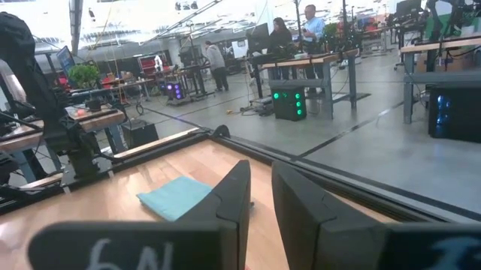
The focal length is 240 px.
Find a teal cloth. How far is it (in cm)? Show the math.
Pixel: (173, 199)
Opposite edges: (150, 209), (207, 186)
Size in pixels = √((207 − 150)² + (209 − 186)²) = 61 px
Physical size ≈ 11.6 cm
Depth = focal length × physical size ÷ size in pixels = 240 × 11.6 ÷ 61 = 45.6 cm
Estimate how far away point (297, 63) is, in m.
3.207
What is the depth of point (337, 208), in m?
0.064
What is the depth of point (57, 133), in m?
0.594
